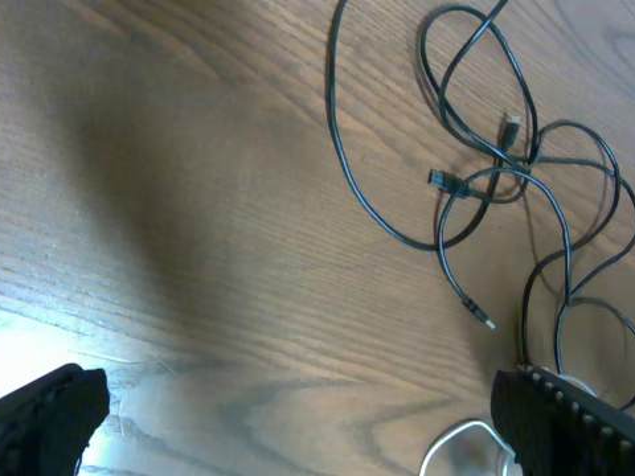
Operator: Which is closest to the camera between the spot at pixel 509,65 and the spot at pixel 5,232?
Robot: The spot at pixel 5,232.
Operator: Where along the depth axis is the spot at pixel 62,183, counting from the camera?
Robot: 24.2 cm.
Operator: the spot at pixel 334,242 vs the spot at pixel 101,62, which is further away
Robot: The spot at pixel 334,242.
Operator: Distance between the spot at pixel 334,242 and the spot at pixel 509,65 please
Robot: 25.9 cm.
